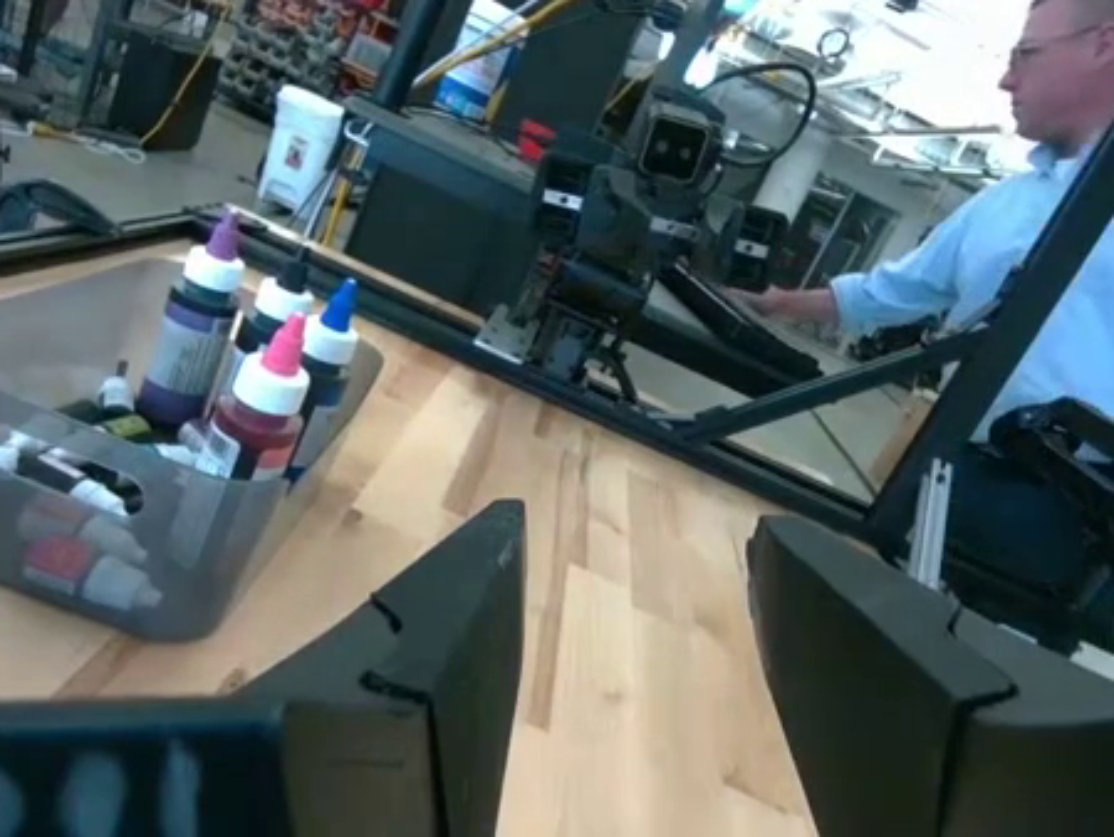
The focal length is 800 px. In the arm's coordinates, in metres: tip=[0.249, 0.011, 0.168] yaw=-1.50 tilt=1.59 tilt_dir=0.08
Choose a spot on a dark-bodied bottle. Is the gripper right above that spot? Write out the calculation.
Dark-bodied bottle: at (199, 338)
Where the gripper would land: below the picture
Error right in the picture ≈ -0.138 m
Error up in the picture ≈ 0.227 m
Picture right, in the arm's axes = (cos(yaw), sin(yaw)) = (cos(-1.50), sin(-1.50)) = (0.071, -0.997)
Picture up, in the arm's axes = (-sin(yaw), cos(yaw)) = (0.997, 0.071)
Move = error right × picture right + error up × picture up = -0.138 × (0.071, -0.997) + 0.227 × (0.997, 0.071) = (0.217, 0.154) m
Target = tip + move = (0.249, 0.011) + (0.217, 0.154) = (0.466, 0.165) m
Distance to move = √(0.217² + 0.154²) = 0.266 m
Lined up (within 0.02 m)? 0.266 ≥ 0.02, so no
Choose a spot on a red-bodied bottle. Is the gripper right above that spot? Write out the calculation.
Red-bodied bottle: at (263, 404)
Where the gripper would land: below the picture
Error right in the picture ≈ -0.094 m
Error up in the picture ≈ 0.177 m
Picture right, in the arm's axes = (cos(yaw), sin(yaw)) = (cos(-1.50), sin(-1.50)) = (0.071, -0.997)
Picture up, in the arm's axes = (-sin(yaw), cos(yaw)) = (0.997, 0.071)
Move = error right × picture right + error up × picture up = -0.094 × (0.071, -0.997) + 0.177 × (0.997, 0.071) = (0.170, 0.106) m
Target = tip + move = (0.249, 0.011) + (0.170, 0.106) = (0.419, 0.117) m
Distance to move = √(0.170² + 0.106²) = 0.200 m
Lined up (within 0.02 m)? 0.200 ≥ 0.02, so no
